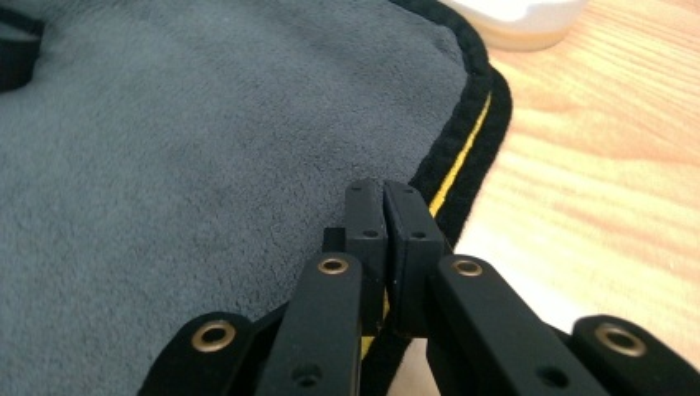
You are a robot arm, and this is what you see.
Q: Can you see whether the point at (x=624, y=126) or the black-bound hem located at (x=463, y=124) is farther from the camera?
A: the point at (x=624, y=126) B: the black-bound hem located at (x=463, y=124)
A: A
Q: Can you see whether the point at (x=207, y=357) or the point at (x=530, y=240) is farther from the camera?
A: the point at (x=530, y=240) B: the point at (x=207, y=357)
A: A
Q: Can you see whether the point at (x=552, y=249) or the point at (x=30, y=320) is farther from the camera?
A: the point at (x=552, y=249) B: the point at (x=30, y=320)
A: A
Q: Is the point at (x=281, y=258) less than 16 centimeters away from where the picture was taken?
A: Yes B: No
A: A
Q: What's the depth to the point at (x=400, y=179)?
A: 10 centimeters B: 6 centimeters
A: A
Q: Please estimate how far the point at (x=552, y=249) lies from the black-bound hem located at (x=463, y=124).
A: 5 centimeters B: 3 centimeters
A: A
